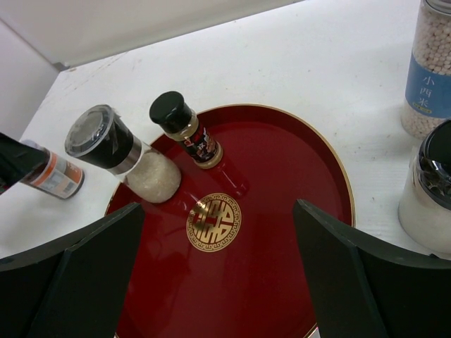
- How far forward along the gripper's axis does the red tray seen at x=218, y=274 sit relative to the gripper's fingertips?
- Roughly 2.2 centimeters
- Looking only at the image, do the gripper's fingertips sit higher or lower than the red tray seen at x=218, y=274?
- Higher
